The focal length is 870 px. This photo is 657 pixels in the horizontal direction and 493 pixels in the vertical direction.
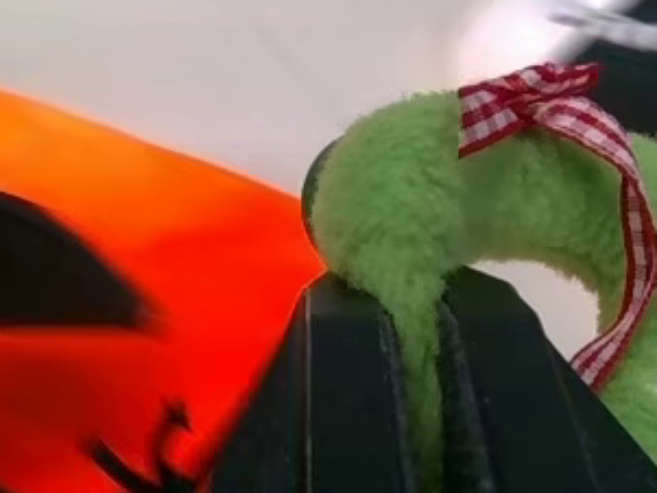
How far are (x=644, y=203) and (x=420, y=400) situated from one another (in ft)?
0.105

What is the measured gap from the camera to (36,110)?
0.280m

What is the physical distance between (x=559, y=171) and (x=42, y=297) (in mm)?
96

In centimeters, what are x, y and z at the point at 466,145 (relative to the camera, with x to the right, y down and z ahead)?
(1.4, -1.0, 8.9)

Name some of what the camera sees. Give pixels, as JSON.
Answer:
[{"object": "fuzzy green ring tag", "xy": [603, 278]}]

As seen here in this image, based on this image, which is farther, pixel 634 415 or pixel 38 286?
pixel 38 286

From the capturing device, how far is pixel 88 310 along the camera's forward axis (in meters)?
0.152

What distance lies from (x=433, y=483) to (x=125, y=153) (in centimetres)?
21.6

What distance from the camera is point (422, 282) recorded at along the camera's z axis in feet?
0.277

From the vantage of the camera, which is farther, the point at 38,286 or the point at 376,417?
the point at 38,286

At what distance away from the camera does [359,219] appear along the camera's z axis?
8.4 centimetres

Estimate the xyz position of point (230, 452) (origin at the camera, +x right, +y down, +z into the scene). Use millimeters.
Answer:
(-7, 16, 66)

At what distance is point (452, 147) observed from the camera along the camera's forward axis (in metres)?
0.088

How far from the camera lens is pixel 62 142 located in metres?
0.271

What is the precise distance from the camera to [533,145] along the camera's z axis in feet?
0.308

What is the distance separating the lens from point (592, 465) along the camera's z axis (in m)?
0.067
